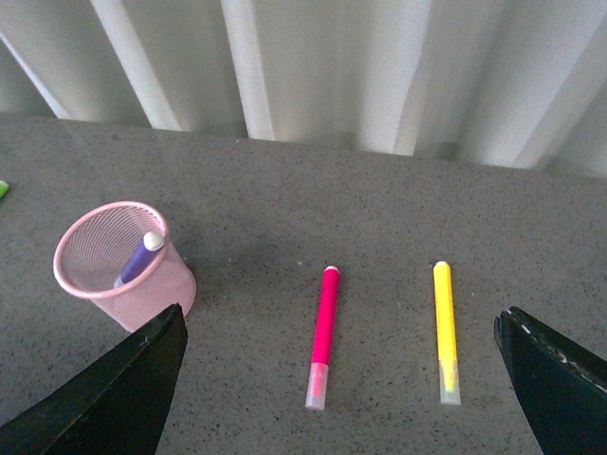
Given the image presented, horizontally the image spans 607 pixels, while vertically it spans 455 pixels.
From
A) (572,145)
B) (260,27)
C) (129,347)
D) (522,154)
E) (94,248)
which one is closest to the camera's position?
(129,347)

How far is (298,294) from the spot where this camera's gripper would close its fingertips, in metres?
0.276

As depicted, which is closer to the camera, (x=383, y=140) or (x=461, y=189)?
(x=461, y=189)

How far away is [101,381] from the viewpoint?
0.227 feet

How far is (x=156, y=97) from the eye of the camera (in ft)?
1.587

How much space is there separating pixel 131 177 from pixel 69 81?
0.167m

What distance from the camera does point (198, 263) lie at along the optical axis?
399mm

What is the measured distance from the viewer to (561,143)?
0.477 metres

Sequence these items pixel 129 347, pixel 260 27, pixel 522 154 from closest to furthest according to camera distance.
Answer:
pixel 129 347
pixel 260 27
pixel 522 154

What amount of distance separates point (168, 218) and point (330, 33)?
28.2cm

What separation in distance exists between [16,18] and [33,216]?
22.7 cm

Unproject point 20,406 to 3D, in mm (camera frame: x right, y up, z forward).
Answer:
(-246, -151, 325)

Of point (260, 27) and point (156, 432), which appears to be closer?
point (156, 432)

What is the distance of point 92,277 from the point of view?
323 millimetres

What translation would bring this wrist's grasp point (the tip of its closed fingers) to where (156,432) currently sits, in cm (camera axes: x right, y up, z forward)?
(-4.1, -2.3, -1.5)

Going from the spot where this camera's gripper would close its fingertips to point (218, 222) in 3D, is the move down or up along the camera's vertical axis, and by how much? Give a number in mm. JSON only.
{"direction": "up", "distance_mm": 34}

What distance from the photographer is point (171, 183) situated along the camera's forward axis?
471 millimetres

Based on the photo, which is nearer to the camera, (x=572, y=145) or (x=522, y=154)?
(x=522, y=154)

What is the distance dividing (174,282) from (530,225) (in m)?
0.371

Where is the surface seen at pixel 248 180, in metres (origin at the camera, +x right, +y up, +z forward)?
(-0.068, 0.064, 0.468)

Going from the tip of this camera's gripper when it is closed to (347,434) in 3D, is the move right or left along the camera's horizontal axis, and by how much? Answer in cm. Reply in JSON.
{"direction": "right", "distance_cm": 2.7}

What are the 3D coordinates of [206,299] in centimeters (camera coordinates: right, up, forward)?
(-9.7, -6.7, 37.5)

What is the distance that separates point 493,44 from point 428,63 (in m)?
0.092

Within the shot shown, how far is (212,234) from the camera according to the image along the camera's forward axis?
0.421 meters

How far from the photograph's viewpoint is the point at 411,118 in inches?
17.05

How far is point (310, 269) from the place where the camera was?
15.28 inches

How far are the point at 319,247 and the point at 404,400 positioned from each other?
168 mm
